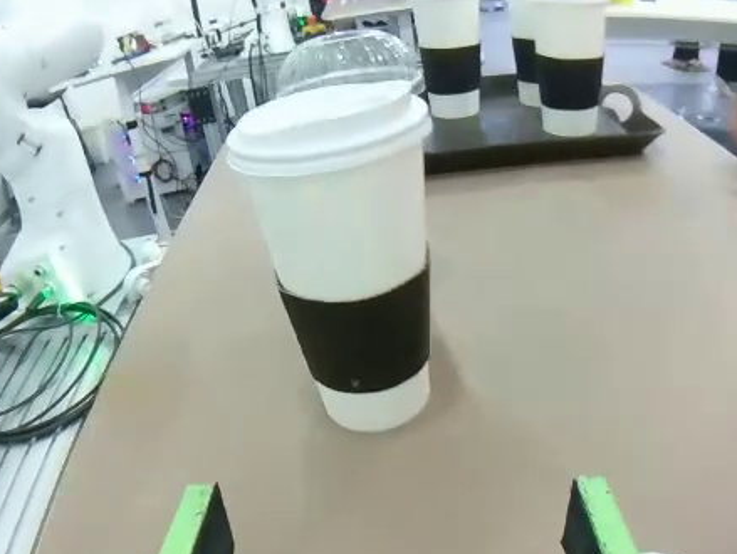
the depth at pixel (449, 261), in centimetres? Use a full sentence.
Relative to the camera, pixel (449, 261) sits at a depth of 45.8 cm.

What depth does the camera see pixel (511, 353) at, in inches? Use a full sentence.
The estimated depth of pixel (511, 353) from the camera is 14.0 in.

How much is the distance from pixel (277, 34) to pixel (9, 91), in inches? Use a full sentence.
The actual distance between pixel (277, 34) and pixel (9, 91) is close to 69.7 in.

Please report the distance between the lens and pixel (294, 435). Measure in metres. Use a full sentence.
From where the picture was taken, pixel (294, 435) is about 0.322 m away.

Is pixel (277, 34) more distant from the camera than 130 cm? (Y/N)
Y

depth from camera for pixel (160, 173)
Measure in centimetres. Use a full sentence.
In this image, the depth of pixel (160, 173) is roughly 304.2 cm.

